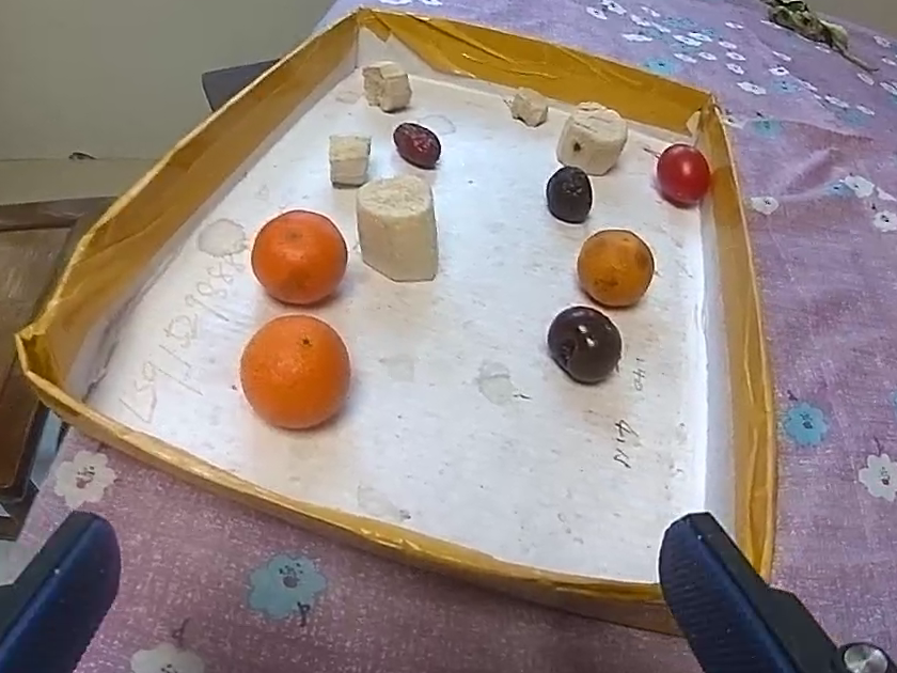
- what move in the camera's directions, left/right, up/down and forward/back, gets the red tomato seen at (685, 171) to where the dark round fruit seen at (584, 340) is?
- left by 8.3 centimetres; down by 8.3 centimetres; back by 8.3 centimetres
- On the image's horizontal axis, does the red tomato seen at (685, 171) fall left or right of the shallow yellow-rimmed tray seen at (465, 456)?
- right
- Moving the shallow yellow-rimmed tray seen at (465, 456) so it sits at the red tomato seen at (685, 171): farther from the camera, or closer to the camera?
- farther
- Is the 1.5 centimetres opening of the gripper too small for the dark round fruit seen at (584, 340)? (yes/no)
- yes
